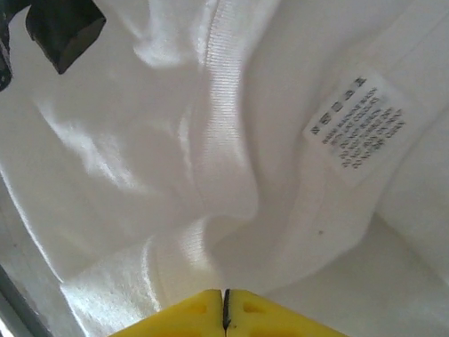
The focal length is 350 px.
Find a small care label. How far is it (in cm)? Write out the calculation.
Position in the image: (367, 118)
Endpoints: (323, 156), (396, 89)
Apparent size = √((396 - 323)² + (156 - 89)²) = 99 px
Real size ≈ 2.9 cm
Depth = focal length × real size / apparent size = 350 × 2.9 / 99 = 10.3 cm
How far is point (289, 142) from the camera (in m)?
0.119
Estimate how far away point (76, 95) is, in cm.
15.8
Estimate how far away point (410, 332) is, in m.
0.113
